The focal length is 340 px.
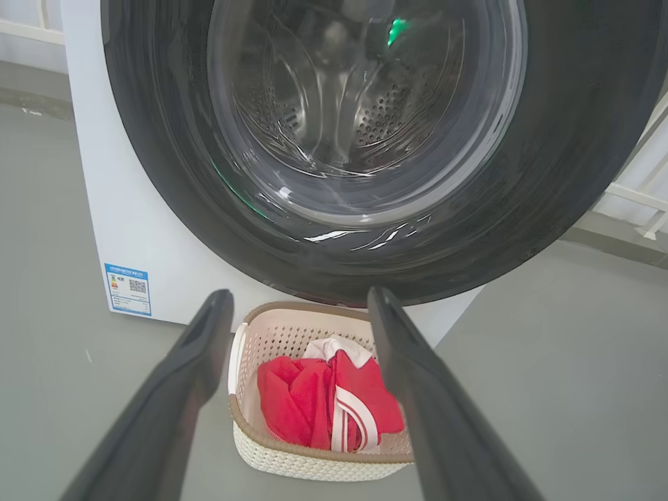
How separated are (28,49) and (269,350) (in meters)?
1.203

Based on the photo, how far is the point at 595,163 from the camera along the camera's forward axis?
1.090ft

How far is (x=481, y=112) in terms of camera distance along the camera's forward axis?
374 mm

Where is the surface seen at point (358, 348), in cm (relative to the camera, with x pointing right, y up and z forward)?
(3.8, -15.7, 55.5)

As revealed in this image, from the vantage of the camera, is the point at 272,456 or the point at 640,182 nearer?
the point at 272,456

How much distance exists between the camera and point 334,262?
45.6 cm

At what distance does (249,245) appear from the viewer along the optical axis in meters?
0.451

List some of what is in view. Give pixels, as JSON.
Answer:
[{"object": "door", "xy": [550, 173]}]

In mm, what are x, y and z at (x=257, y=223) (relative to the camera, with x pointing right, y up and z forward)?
(-101, 35, 436)

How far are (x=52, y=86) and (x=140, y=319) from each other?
34.50 inches

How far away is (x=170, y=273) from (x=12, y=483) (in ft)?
1.041

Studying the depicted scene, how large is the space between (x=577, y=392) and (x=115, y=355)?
963mm

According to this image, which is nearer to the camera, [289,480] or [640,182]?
[289,480]

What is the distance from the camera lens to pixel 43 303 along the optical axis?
20.42 inches

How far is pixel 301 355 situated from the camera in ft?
1.893

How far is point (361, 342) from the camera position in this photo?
57.6 cm

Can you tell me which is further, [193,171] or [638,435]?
[638,435]

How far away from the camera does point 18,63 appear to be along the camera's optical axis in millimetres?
933
